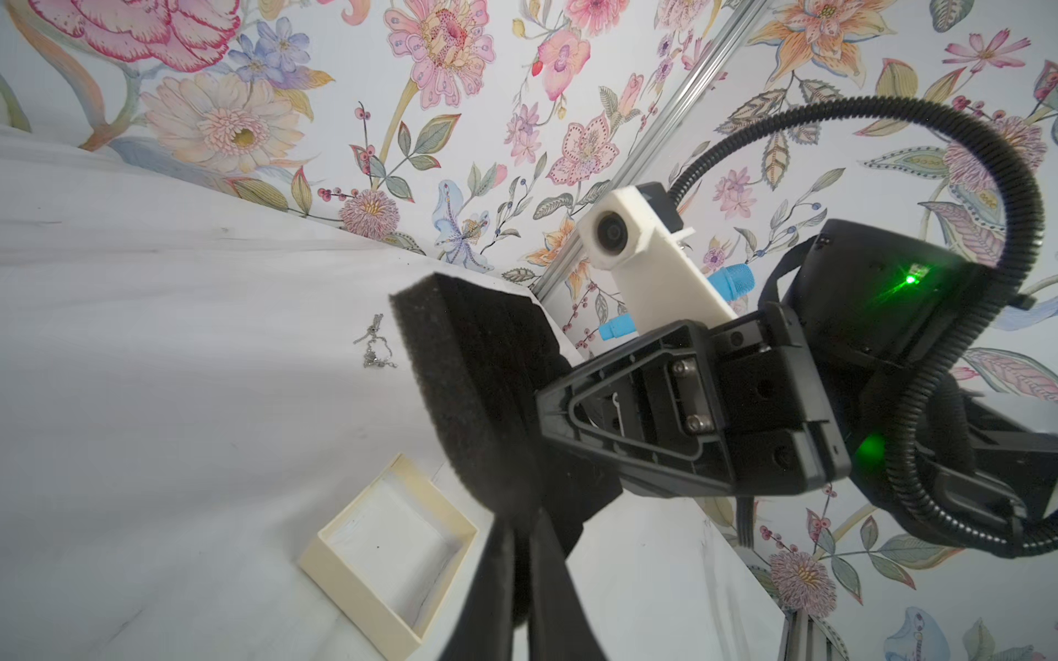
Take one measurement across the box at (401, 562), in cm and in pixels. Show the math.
Real size ≈ 9.1 cm
Endpoints: (346, 506), (441, 603)
Apparent size = √((441 - 346)² + (603 - 506)²) = 136 px
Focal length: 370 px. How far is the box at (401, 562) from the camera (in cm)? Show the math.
Depth = focal length × real size / apparent size = 370 × 9.1 / 136 = 24.8 cm
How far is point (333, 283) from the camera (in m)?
0.448
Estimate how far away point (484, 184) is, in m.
0.662
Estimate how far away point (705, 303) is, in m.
0.164
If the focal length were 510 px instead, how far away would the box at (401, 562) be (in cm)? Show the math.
Depth = focal length × real size / apparent size = 510 × 9.1 / 136 = 34.1 cm
